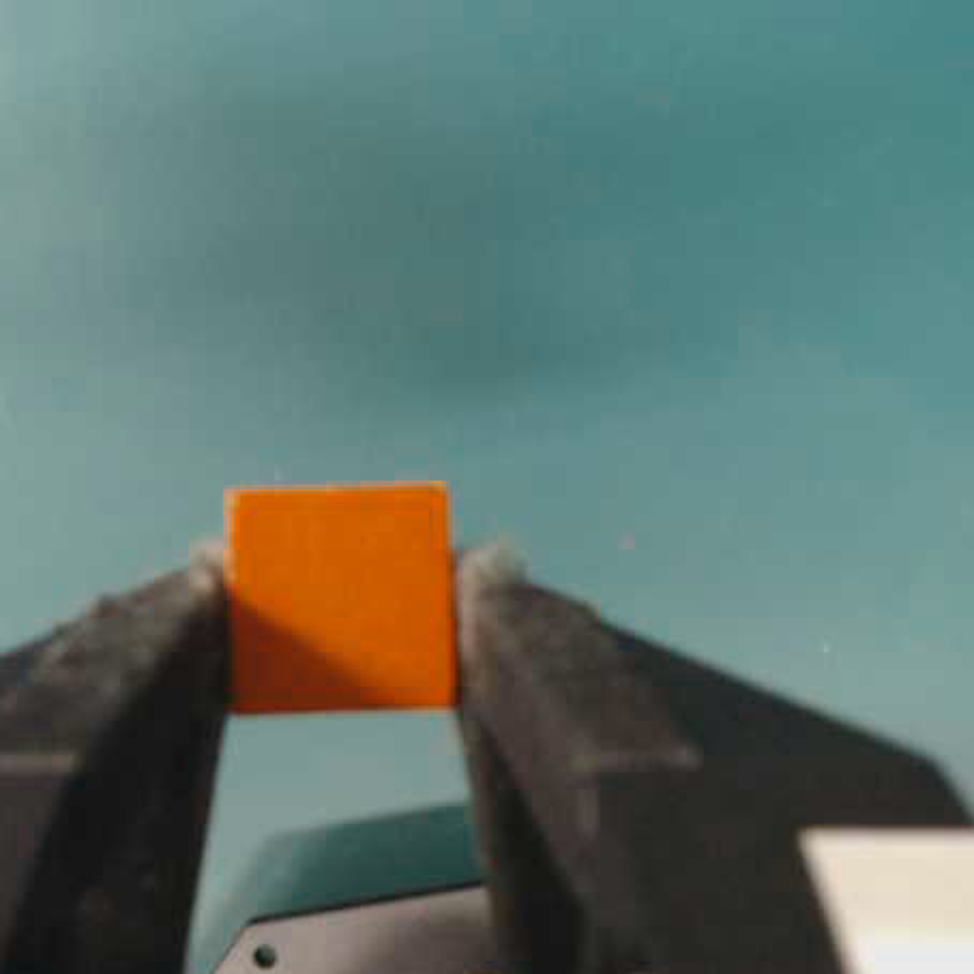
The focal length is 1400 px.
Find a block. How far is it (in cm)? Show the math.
Pixel: (342, 597)
Opposite edges: (337, 487), (344, 711)
Apparent span = sqrt((344 - 337)^2 + (711 - 487)^2) = 224 px
Actual span ≈ 2.3 cm
Distance = focal length * actual span / apparent span = 1400 * 2.3 / 224 = 14.4 cm
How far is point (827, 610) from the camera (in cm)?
30.5
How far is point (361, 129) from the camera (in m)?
0.323
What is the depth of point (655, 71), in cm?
31.7
